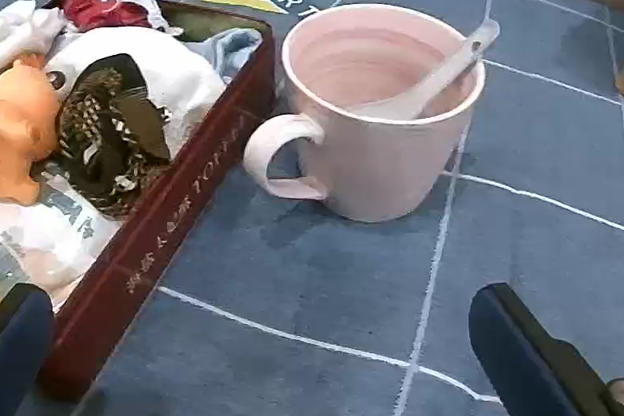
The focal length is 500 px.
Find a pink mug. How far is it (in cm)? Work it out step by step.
Pixel: (376, 144)
Edges: (282, 77), (465, 134)
Size in the image = sqrt((465 - 282)^2 + (134 - 77)^2) = 192 px
Physical size ≈ 8.5 cm
Distance = focal length * physical size / size in the image = 500 * 8.5 / 192 = 22.1 cm
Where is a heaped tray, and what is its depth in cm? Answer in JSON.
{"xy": [167, 208], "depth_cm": 21.8}
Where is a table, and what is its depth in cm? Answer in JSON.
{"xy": [343, 403], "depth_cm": 18.1}
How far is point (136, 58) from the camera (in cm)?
23.7
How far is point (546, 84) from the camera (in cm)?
32.5
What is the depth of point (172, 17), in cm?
32.1
